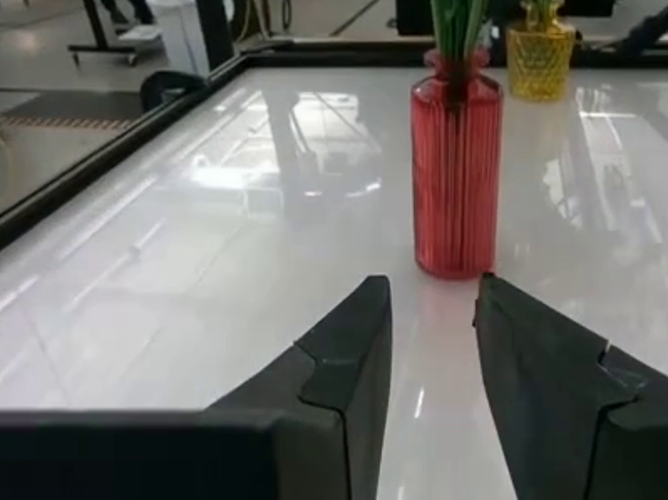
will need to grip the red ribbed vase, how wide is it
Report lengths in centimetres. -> 4.8 centimetres
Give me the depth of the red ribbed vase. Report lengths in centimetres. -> 29.0 centimetres
